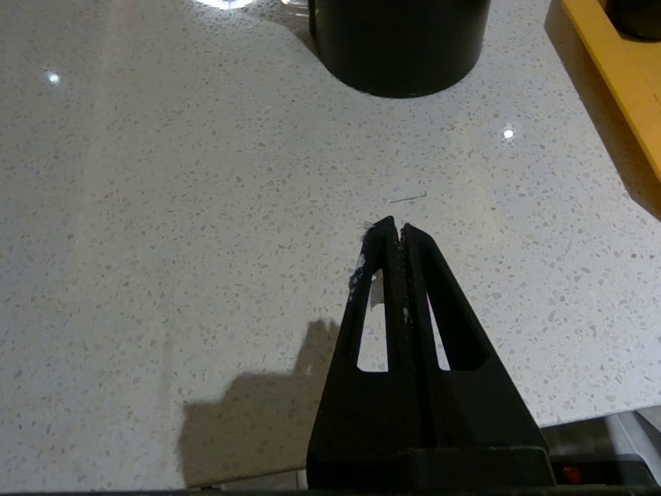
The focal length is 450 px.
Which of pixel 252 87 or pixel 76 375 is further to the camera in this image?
pixel 252 87

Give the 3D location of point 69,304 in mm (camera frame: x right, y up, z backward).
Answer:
(-157, -34, -279)

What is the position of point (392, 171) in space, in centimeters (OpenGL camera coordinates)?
(4.2, 5.2, -30.5)

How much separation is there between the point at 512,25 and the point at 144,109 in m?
0.301

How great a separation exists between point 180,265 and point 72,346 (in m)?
0.075

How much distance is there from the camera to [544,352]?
9.62 inches

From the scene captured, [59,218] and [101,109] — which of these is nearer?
[59,218]

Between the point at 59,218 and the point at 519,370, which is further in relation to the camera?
the point at 59,218

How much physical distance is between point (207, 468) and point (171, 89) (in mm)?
269

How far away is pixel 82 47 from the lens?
37.5cm

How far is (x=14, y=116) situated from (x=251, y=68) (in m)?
0.181

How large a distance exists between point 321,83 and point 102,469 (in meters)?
0.287

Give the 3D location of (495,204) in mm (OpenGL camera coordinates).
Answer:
(109, 29, -289)

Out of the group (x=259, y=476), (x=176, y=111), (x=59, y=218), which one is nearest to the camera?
(x=259, y=476)

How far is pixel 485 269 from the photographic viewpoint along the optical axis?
0.882 ft

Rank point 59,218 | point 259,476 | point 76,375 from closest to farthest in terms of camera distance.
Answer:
point 259,476 → point 76,375 → point 59,218

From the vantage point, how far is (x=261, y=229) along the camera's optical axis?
29.2 cm

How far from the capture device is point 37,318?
0.905 feet

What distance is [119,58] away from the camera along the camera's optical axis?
1.206 ft

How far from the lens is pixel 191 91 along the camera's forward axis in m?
0.348

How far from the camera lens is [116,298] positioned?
278 mm

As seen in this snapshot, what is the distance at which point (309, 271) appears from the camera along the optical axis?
0.277m

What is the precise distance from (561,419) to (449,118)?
21.1cm
